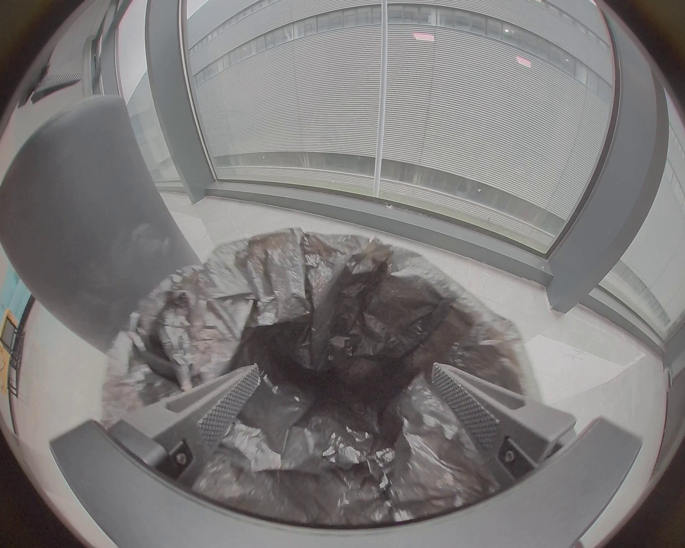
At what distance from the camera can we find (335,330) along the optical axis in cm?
13.5

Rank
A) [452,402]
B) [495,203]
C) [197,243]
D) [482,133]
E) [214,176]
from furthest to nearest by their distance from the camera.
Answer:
1. [214,176]
2. [197,243]
3. [495,203]
4. [482,133]
5. [452,402]

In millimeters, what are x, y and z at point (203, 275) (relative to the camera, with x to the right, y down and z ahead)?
(-81, 1, 94)

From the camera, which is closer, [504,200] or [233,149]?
[504,200]

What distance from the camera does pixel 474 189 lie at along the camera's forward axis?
39.0cm

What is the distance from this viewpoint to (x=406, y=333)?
122 millimetres

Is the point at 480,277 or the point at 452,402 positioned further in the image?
the point at 480,277

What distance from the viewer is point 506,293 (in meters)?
0.363

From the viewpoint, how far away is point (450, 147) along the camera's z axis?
0.348 m

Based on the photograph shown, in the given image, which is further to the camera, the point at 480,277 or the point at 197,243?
the point at 197,243

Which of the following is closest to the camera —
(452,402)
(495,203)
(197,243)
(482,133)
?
(452,402)

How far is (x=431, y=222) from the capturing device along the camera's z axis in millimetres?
471

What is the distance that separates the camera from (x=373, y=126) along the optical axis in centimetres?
39.1

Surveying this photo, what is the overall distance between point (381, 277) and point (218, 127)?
0.925 metres

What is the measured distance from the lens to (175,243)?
268 millimetres

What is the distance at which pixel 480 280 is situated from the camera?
0.392 meters

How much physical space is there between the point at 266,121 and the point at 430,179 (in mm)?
549

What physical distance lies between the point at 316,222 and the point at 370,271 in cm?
48.4

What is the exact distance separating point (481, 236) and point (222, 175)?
1093 millimetres

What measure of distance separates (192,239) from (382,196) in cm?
65.3

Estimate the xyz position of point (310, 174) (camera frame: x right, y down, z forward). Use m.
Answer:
(-0.104, -0.338, 0.575)

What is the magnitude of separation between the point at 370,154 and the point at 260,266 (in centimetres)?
49.2

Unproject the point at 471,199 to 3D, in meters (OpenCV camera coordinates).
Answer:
(0.343, -0.200, 0.411)
